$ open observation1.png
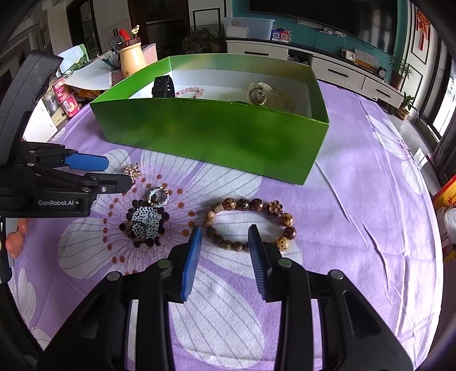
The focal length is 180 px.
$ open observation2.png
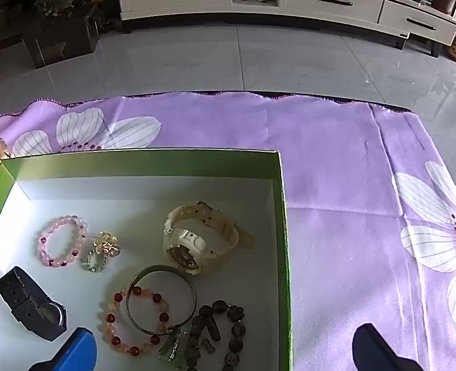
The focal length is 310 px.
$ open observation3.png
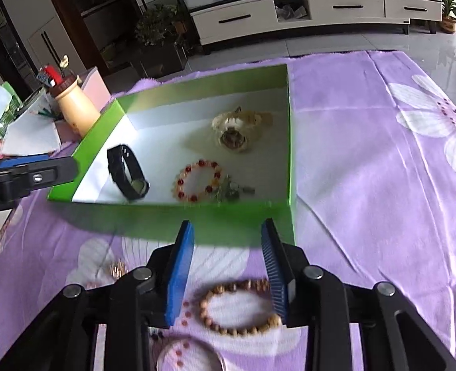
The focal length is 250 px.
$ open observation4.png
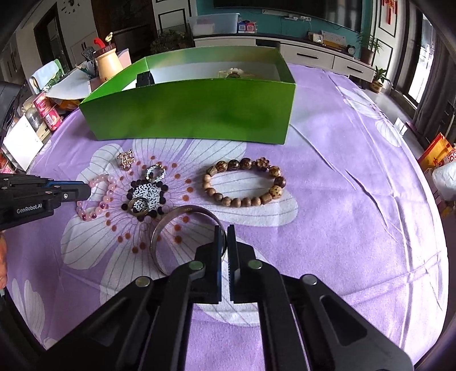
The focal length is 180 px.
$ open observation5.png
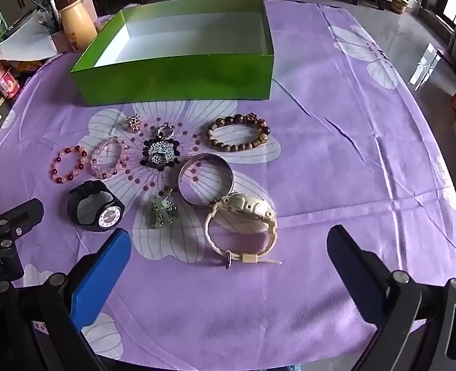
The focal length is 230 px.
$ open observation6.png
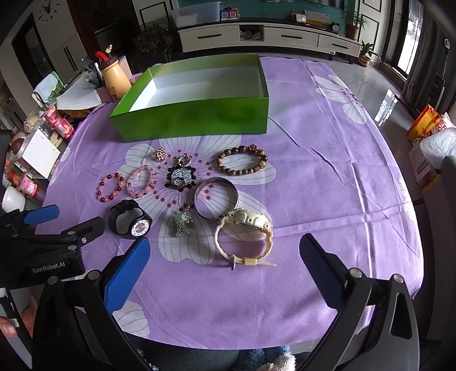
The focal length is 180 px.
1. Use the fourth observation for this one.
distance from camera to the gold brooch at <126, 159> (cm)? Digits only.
17.8
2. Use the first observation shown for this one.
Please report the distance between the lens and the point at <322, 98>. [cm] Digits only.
12.9
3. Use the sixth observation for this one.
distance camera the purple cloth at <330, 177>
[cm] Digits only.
23.9
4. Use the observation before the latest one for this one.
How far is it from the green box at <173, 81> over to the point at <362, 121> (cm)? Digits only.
26.2
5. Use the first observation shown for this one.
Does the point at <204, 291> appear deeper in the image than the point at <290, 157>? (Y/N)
N
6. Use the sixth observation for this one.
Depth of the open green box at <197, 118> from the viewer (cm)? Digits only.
26.5
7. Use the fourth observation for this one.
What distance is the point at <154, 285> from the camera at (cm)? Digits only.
6.6
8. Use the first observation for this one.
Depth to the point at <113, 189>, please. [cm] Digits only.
13.8
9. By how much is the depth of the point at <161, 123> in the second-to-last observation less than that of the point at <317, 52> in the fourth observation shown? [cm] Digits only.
90.8
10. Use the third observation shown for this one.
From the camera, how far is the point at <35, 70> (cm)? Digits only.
216.2
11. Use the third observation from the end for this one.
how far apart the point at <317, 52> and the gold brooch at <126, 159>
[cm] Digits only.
196.5
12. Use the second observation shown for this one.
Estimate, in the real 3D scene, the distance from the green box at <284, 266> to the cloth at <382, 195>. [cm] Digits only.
19.6
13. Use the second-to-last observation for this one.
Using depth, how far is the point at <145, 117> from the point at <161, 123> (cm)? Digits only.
2.8
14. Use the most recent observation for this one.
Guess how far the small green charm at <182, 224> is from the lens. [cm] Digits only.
21.0
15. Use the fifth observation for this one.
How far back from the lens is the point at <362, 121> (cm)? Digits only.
27.8
